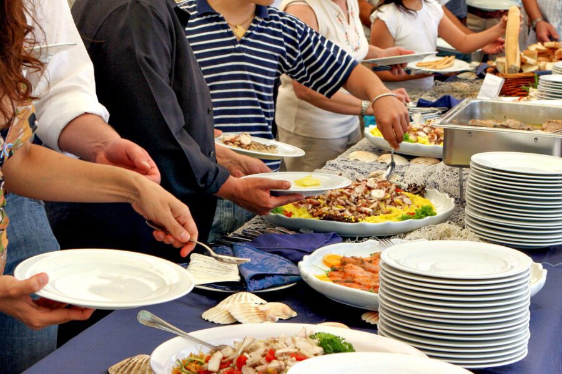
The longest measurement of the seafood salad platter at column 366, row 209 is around 0.44 metres.
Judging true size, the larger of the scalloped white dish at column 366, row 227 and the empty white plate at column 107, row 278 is the scalloped white dish.
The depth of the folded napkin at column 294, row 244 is 2.23 metres.
